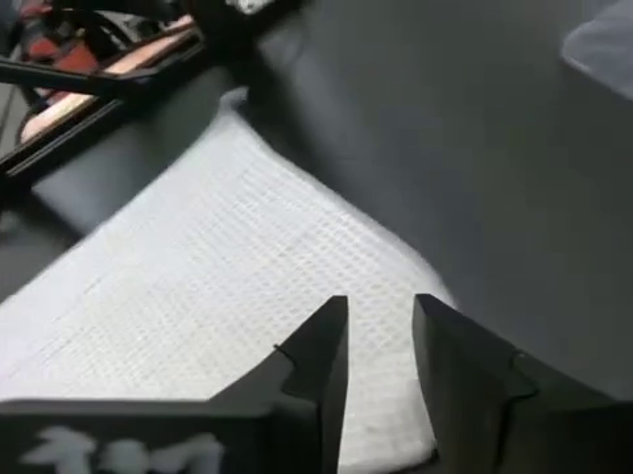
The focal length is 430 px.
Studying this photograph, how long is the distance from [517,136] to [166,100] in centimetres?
42.5

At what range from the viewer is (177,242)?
381 millimetres

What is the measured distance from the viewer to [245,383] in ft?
0.205

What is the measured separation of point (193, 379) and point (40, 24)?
2504mm

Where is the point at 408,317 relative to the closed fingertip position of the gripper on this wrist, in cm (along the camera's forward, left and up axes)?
(14.0, -3.8, -2.9)

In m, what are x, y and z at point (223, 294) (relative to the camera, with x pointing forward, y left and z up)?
(0.323, 0.069, -0.043)

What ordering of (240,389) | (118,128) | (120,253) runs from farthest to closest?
(118,128)
(120,253)
(240,389)

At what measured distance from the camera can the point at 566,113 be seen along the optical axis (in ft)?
0.916

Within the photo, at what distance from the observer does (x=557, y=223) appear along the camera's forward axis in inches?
9.49

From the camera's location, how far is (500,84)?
0.320 metres

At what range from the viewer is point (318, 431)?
0.188 feet

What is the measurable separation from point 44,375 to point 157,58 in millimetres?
398

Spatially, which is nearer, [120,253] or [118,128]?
[120,253]

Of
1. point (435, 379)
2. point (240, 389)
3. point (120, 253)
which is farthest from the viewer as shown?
point (120, 253)

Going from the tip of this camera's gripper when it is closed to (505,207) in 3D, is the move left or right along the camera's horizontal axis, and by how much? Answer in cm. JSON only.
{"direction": "right", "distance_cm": 10.2}

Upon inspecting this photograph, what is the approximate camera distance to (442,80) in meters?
0.350

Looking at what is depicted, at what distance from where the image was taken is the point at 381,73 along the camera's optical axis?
15.39 inches

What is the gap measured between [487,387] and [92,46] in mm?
2645

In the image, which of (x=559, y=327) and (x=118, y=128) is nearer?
(x=559, y=327)

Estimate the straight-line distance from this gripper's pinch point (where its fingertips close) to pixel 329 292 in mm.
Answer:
175

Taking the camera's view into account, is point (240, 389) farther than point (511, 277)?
No

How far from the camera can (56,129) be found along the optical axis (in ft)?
1.883

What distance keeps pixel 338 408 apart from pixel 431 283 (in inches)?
7.30

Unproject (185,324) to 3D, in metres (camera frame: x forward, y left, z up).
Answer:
(0.323, 0.097, -0.065)

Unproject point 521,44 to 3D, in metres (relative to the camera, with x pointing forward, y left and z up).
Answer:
(0.335, -0.165, 0.156)

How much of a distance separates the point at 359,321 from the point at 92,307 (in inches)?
9.86

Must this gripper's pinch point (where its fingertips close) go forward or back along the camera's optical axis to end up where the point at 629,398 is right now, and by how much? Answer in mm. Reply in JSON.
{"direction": "forward", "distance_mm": 74}
